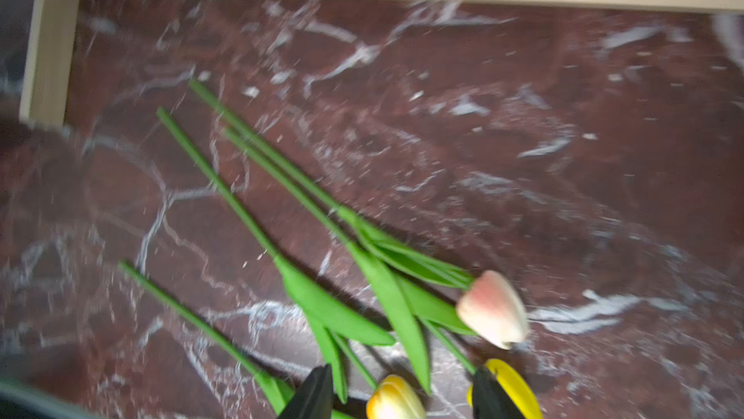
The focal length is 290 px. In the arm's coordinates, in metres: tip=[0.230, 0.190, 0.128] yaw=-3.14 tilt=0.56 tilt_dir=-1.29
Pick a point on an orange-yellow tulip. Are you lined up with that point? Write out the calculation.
Orange-yellow tulip: pixel (395, 411)
Going straight down, the gripper lands at: (425, 307)
Offset right in the picture ~ -0.018 m
Offset up in the picture ~ -0.061 m
Picture right, in the arm's axes = (cos(yaw), sin(yaw)) = (cos(-3.14), sin(-3.14)) = (-1.000, -0.002)
Picture up, in the arm's axes = (-sin(yaw), cos(yaw)) = (0.002, -1.000)
Move = offset right * picture right + offset up * picture up = -0.018 * (-1.000, -0.002) + (-0.061) * (0.002, -1.000) = (0.018, 0.061) m
New position = tip + move = (0.230, 0.190) + (0.018, 0.061) = (0.248, 0.251) m
Length of the move = sqrt(0.018**2 + 0.061**2) = 0.064 m
Lined up (within 0.02 m)? 0.064 >= 0.02, so no
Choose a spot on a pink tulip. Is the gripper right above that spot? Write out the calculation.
Pink tulip: pixel (491, 309)
Going straight down, the gripper lands at: (425, 307)
Offset right in the picture ~ 0.043 m
Offset up in the picture ~ 0.005 m
Picture right, in the arm's axes = (cos(yaw), sin(yaw)) = (cos(-3.14), sin(-3.14)) = (-1.000, -0.002)
Picture up, in the arm's axes = (-sin(yaw), cos(yaw)) = (0.002, -1.000)
Move = offset right * picture right + offset up * picture up = 0.043 * (-1.000, -0.002) + 0.005 * (0.002, -1.000) = (-0.043, -0.005) m
New position = tip + move = (0.230, 0.190) + (-0.043, -0.005) = (0.187, 0.185) m
Length of the move = sqrt((-0.043)**2 + (-0.005)**2) = 0.043 m
Lined up (within 0.02 m)? 0.043 >= 0.02, so no
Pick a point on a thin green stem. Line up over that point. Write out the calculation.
Thin green stem: pixel (445, 341)
Going straight down, the gripper lands at: (425, 307)
Offset right in the picture ~ 0.015 m
Offset up in the picture ~ -0.022 m
Picture right, in the arm's axes = (cos(yaw), sin(yaw)) = (cos(-3.14), sin(-3.14)) = (-1.000, -0.002)
Picture up, in the arm's axes = (-sin(yaw), cos(yaw)) = (0.002, -1.000)
Move = offset right * picture right + offset up * picture up = 0.015 * (-1.000, -0.002) + (-0.022) * (0.002, -1.000) = (-0.015, 0.022) m
New position = tip + move = (0.230, 0.190) + (-0.015, 0.022) = (0.215, 0.212) m
Length of the move = sqrt((-0.015)**2 + 0.022**2) = 0.027 m
Lined up before moving (within 0.02 m)? 0.027 >= 0.02, so no
